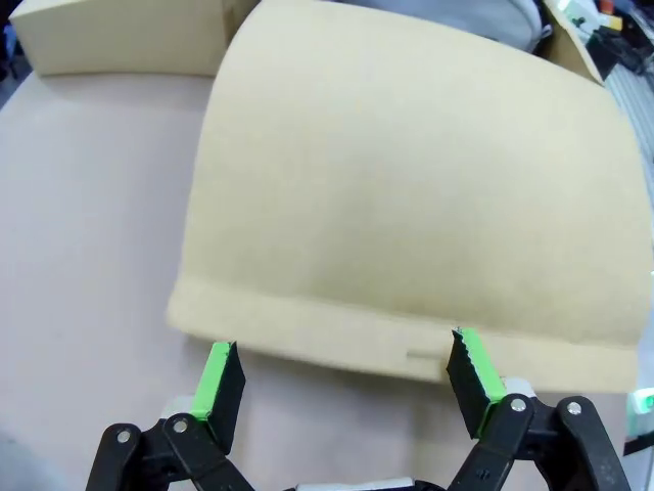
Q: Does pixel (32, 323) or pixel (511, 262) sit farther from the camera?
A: Pixel (32, 323).
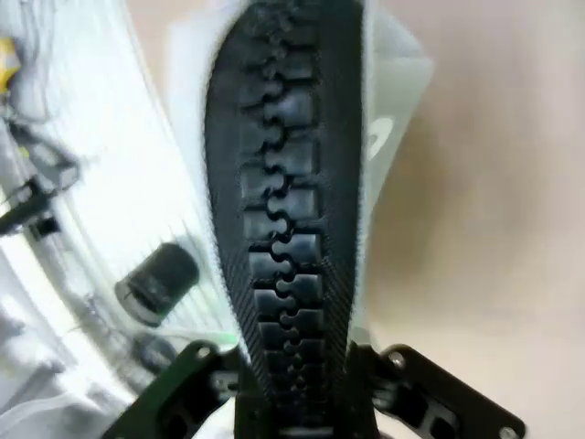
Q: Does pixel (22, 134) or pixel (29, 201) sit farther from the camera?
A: Pixel (22, 134).
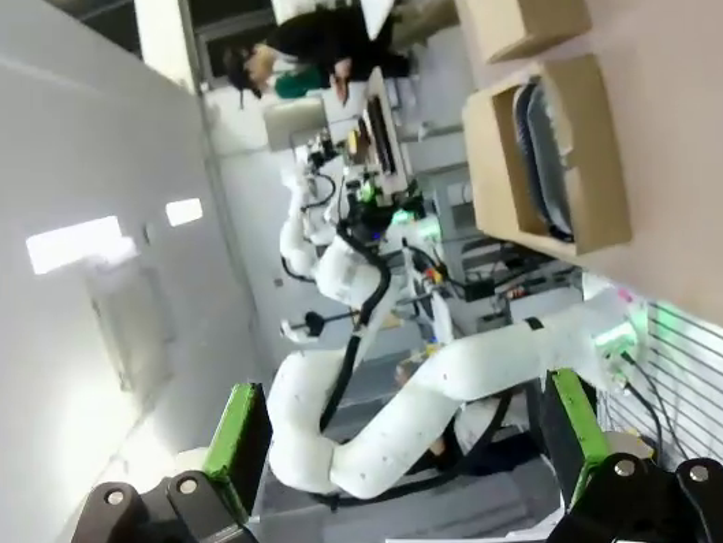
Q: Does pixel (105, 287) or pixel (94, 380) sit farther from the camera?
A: Pixel (105, 287).
